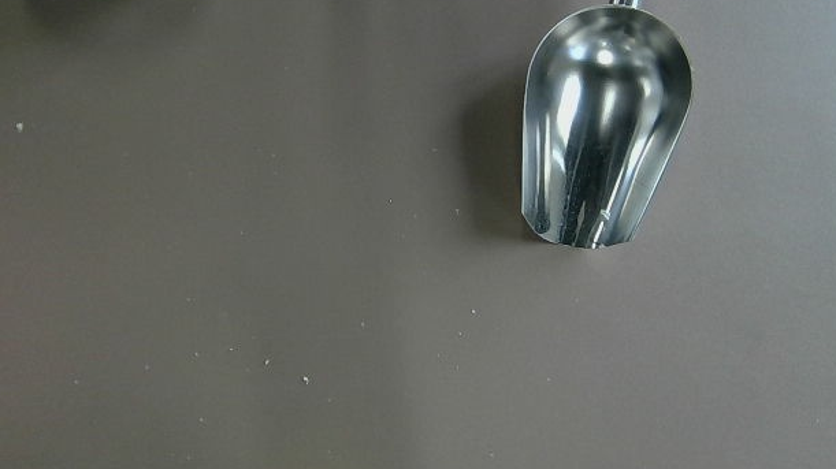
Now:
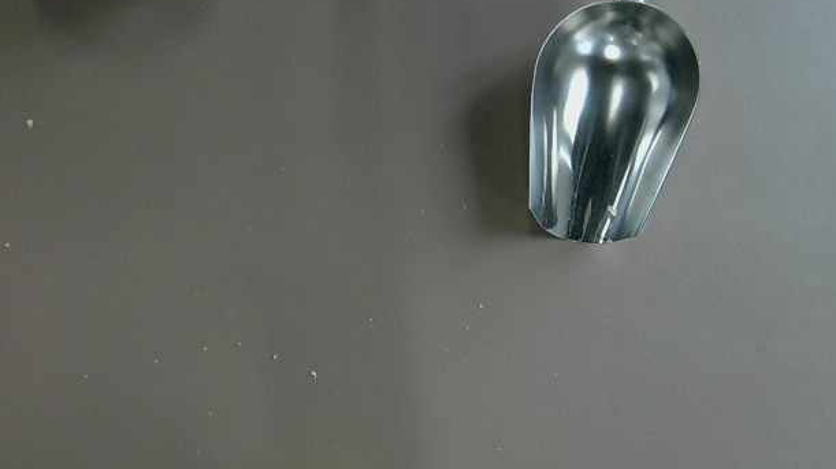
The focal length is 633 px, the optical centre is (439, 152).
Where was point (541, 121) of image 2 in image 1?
[534, 125]
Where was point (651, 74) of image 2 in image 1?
[644, 79]
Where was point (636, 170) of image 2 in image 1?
[629, 174]
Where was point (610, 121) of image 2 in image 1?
[603, 126]
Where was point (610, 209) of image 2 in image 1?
[604, 213]
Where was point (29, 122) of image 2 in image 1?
[19, 125]
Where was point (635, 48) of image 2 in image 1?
[628, 54]
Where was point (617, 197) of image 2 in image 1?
[610, 202]
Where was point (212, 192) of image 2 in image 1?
[204, 196]
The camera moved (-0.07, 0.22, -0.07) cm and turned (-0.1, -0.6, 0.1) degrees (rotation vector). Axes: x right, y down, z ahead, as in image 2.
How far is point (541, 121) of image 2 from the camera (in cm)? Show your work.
Same point in image 1: (534, 125)
Lens distortion: small
Corrected for the turn = (534, 125) rotated by (0.1, 0.6, -0.1) degrees = (541, 124)
Disparity in y = 124 - 121 = 3 px, too small to triangulate
Depth by eye ≈ 38.2 cm
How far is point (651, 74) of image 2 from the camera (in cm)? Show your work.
Same point in image 1: (644, 79)
Lens distortion: small
Corrected for the turn = (644, 79) rotated by (0.1, 0.6, -0.1) degrees = (651, 77)
Disparity in y = 77 - 74 = 3 px, too small to triangulate
Depth by eye ≈ 37.8 cm
